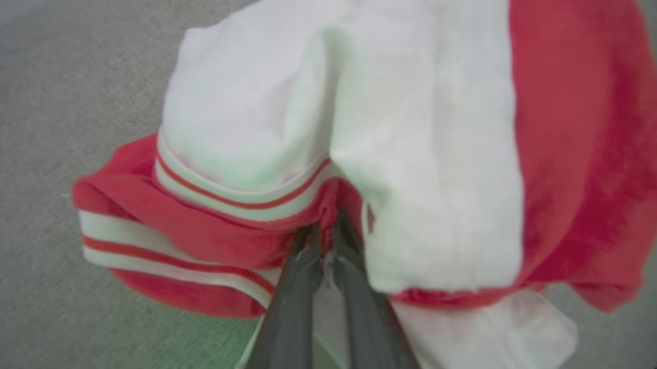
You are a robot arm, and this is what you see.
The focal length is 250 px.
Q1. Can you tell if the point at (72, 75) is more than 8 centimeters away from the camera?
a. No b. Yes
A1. b

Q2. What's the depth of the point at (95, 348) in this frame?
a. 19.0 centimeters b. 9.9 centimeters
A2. b

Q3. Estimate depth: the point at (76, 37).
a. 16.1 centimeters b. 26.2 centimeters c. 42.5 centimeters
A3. a

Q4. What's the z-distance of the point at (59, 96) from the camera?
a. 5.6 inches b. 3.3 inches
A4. a

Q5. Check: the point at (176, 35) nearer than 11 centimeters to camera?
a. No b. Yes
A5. a

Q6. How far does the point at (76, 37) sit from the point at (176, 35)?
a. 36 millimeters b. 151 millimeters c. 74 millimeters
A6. c

